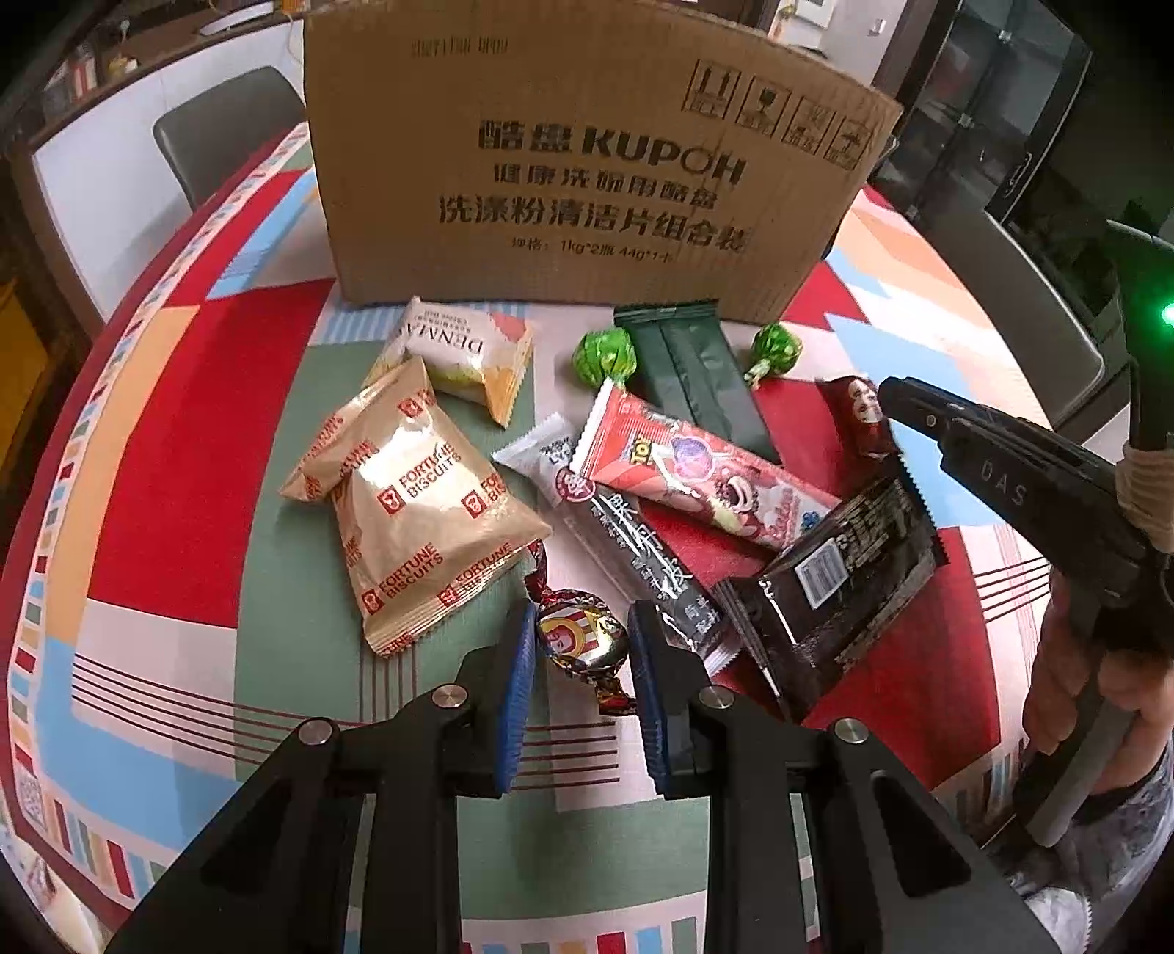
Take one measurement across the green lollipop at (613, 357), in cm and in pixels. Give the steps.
Real size ~ 2.5 cm
Opposite edges: (573, 366), (635, 353)
Size in the image = sqrt((635 - 573)**2 + (366 - 353)**2) = 63 px
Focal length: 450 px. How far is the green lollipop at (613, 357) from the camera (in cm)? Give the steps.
Distance from the camera = focal length * real size / size in the image = 450 * 2.5 / 63 = 17.9 cm
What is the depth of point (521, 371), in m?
0.177
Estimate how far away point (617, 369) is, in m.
0.172
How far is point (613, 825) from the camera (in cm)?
11.4
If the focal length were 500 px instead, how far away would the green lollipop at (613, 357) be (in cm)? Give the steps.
Distance from the camera = focal length * real size / size in the image = 500 * 2.5 / 63 = 19.8 cm
